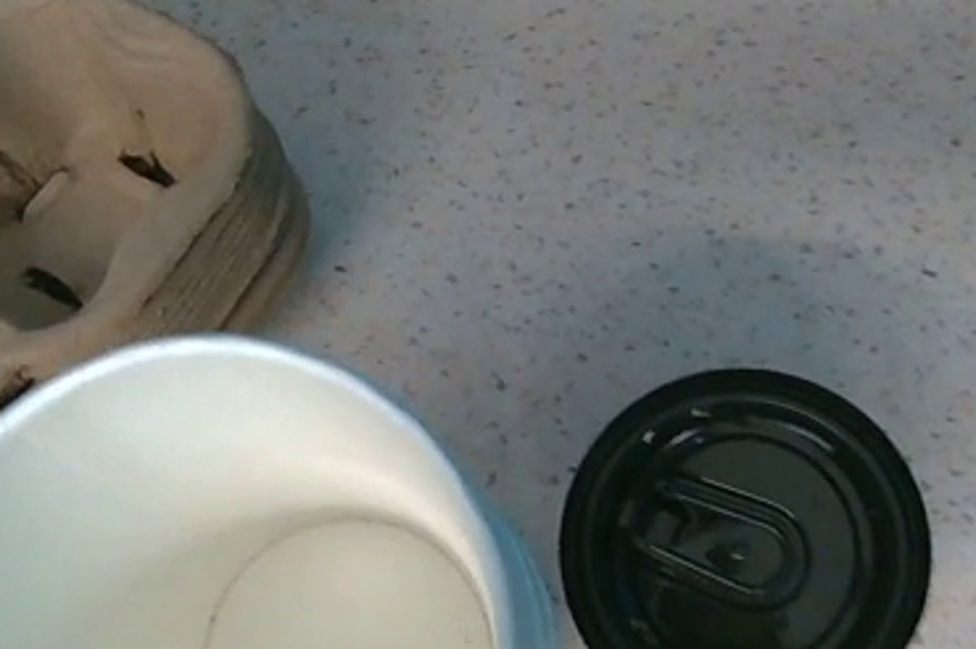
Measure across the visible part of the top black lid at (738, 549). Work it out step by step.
True size ≈ 8.9 cm
Edge pixels: (563, 575), (926, 523)
Size in pixels = √((926 − 563)² + (575 − 523)²) = 367 px
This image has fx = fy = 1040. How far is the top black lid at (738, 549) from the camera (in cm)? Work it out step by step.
Depth = focal length × true size ÷ size in pixels = 1040 × 8.9 ÷ 367 = 25.2 cm
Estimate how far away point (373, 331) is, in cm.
35.2
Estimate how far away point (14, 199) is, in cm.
30.6
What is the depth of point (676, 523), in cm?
27.2
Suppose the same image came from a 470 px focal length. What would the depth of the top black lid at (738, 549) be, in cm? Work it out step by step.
Depth = focal length × true size ÷ size in pixels = 470 × 8.9 ÷ 367 = 11.4 cm
